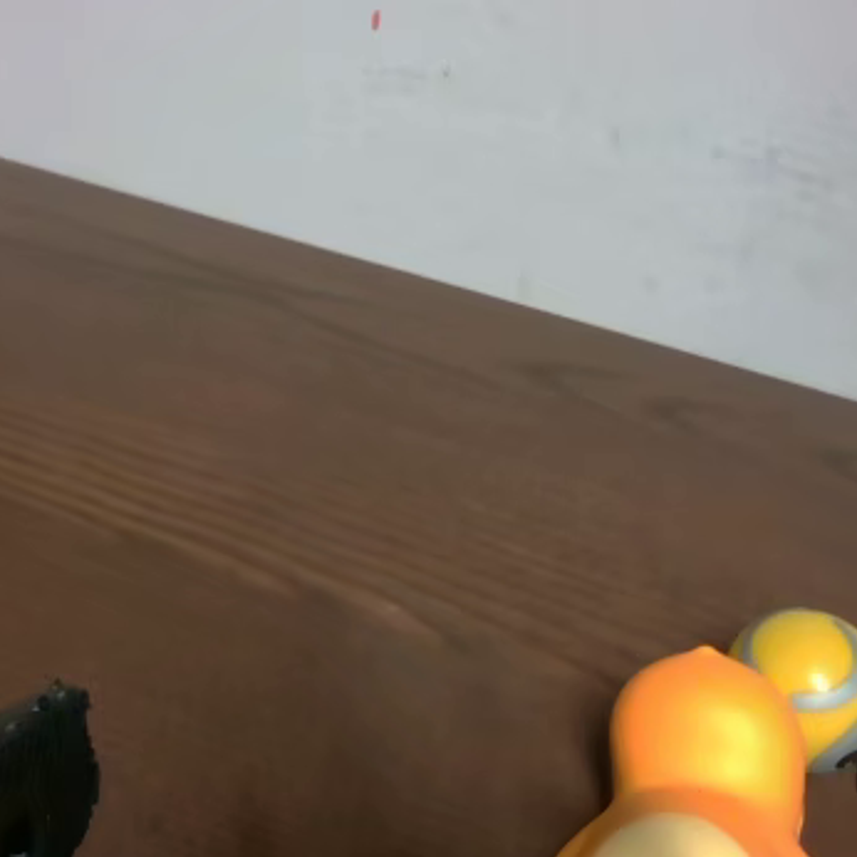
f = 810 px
sideways alignment to the ball = Right: 0.121 meters.
the orange toy along-axis offset from the gripper tips = 0.068 meters.
end effector centering move for the orange toy = Right: 0.058 meters, down: 0.103 meters.
